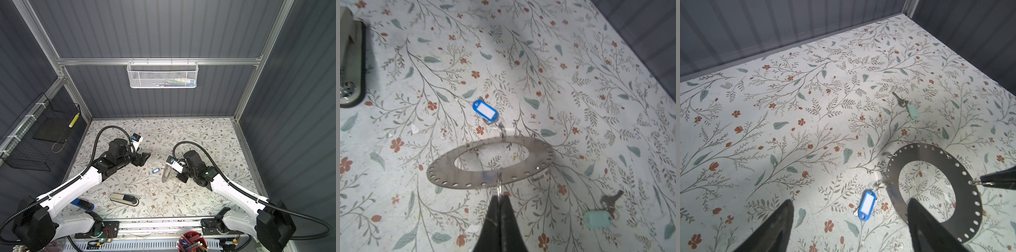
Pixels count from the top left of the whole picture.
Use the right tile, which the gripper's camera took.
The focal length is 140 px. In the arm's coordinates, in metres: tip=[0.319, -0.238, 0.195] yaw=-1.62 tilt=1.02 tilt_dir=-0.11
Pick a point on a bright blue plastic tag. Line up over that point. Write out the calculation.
Bright blue plastic tag: pixel (867, 205)
Where the gripper would land: (839, 214)
Error right in the image ≈ 0.049 m
Error up in the image ≈ 0.013 m
Image right, in the arm's axes = (cos(yaw), sin(yaw)) = (cos(-1.62), sin(-1.62)) = (-0.049, -0.999)
Image up, in the arm's axes = (-sin(yaw), cos(yaw)) = (0.999, -0.049)
Move = error right * image right + error up * image up = 0.049 * (-0.049, -0.999) + 0.013 * (0.999, -0.049) = (0.011, -0.050) m
Target = tip + move = (0.319, -0.238) + (0.011, -0.050) = (0.330, -0.288) m
Distance to move = sqrt(0.011^2 + (-0.050)^2) = 0.051 m
Lined up before the move (within 0.02 m)? 0.051 >= 0.02, so no
